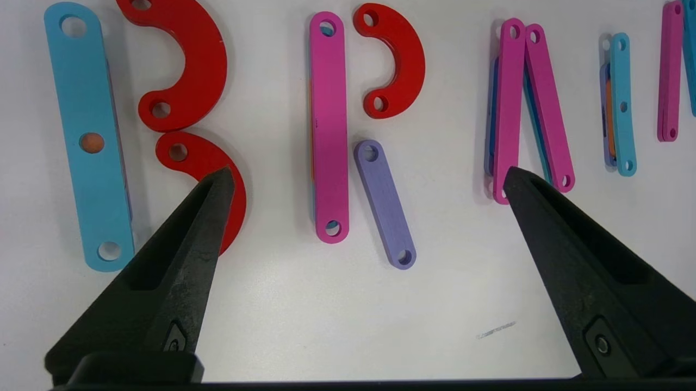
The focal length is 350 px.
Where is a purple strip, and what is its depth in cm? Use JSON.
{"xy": [384, 203], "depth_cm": 22.0}
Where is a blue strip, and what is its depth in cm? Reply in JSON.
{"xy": [89, 136], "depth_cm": 15.9}
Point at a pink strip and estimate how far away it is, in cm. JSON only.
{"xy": [328, 124], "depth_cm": 19.9}
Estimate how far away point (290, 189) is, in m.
0.205
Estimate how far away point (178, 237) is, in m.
0.086
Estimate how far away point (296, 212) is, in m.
0.207
